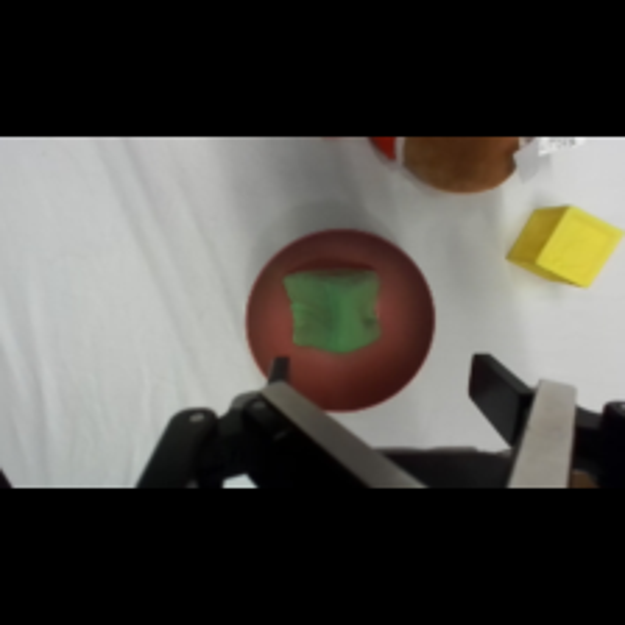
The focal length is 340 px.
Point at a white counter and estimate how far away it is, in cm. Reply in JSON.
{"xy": [126, 280], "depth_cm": 36.4}
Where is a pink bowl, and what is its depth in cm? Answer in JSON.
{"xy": [405, 355], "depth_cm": 34.0}
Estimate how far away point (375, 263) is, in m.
0.332
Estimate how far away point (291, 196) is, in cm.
33.9
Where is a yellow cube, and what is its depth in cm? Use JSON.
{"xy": [565, 244], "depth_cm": 29.5}
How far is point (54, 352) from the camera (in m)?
0.385
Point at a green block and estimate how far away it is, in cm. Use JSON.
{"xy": [333, 308], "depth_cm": 33.7}
